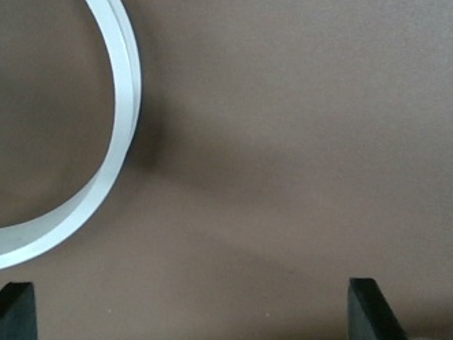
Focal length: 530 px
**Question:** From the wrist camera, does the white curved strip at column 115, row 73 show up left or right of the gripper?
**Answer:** Pretty sure it's left.

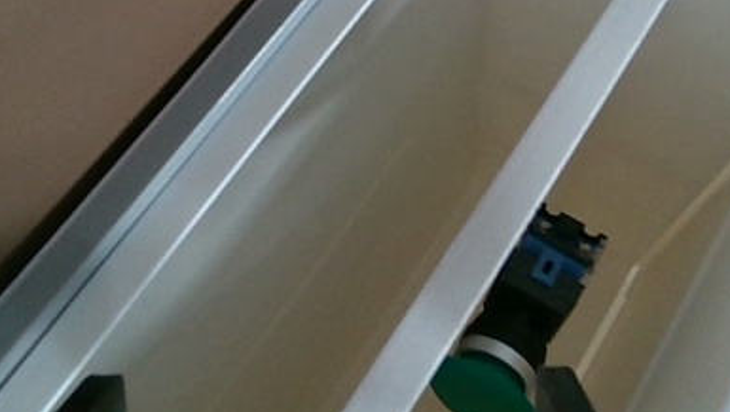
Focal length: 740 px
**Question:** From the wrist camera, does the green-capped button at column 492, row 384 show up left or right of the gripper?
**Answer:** Pretty sure it's right.

